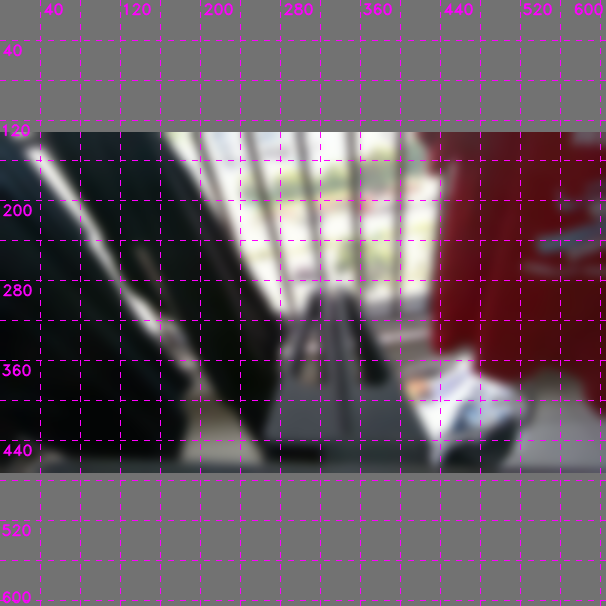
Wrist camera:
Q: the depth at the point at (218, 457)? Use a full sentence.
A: From the viewpoint of this photo, the point at (218, 457) is 42.8 inches away.
